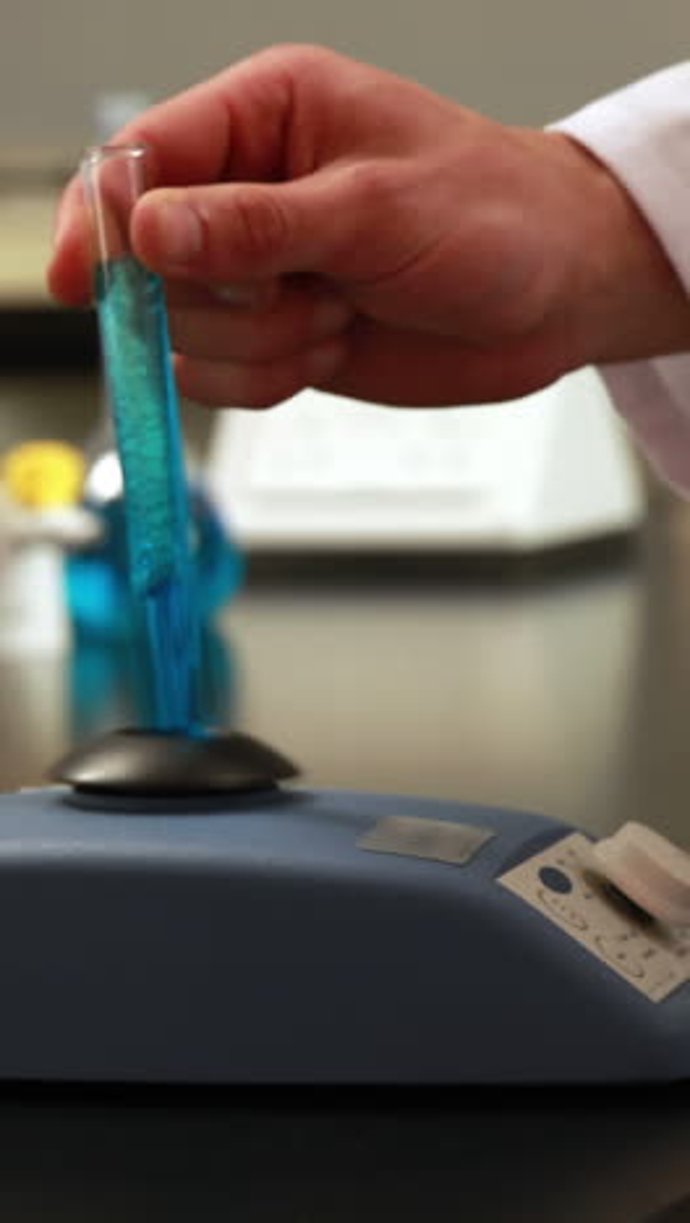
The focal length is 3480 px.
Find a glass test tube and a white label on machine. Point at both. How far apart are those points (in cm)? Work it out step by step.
Glass test tube: at (145, 432), depth ≈ 87.7 cm
White label on machine: at (427, 840), depth ≈ 84.0 cm
Offset in the image plane ≈ 12.2 cm
Depth offset = 87.7 - 84.0 = 3.7 cm
Distance = √(offset in the image plane² + depth offset²) = √(12.2² + 3.7²) = 12.7 cm
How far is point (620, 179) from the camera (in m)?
1.062
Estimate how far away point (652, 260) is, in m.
1.073
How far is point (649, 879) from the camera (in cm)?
84.4
